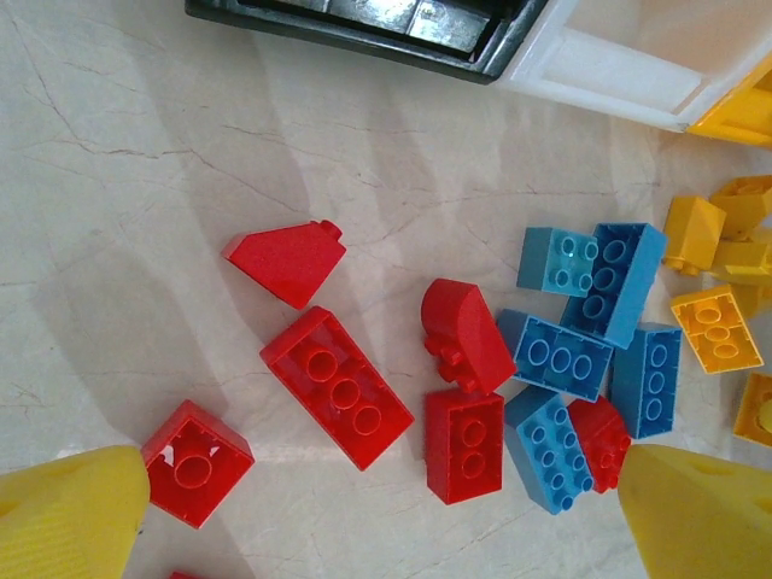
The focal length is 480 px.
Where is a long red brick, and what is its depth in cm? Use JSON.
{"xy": [337, 386], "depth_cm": 19.3}
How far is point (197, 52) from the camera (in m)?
0.17
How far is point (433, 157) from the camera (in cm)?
22.0
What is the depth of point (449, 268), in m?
0.23
